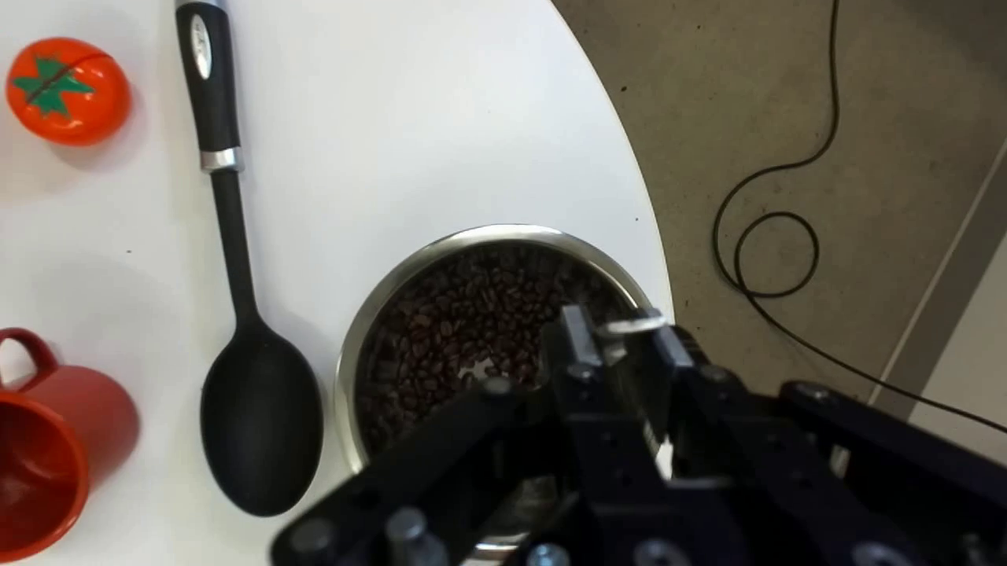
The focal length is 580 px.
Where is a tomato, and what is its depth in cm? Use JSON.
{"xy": [67, 90], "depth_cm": 31.1}
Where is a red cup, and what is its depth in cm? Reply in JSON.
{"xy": [97, 417], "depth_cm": 32.3}
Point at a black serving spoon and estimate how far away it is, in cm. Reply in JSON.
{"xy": [260, 417], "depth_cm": 35.3}
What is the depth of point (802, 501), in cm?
8.5
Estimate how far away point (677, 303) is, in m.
1.262
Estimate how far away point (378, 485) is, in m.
0.092
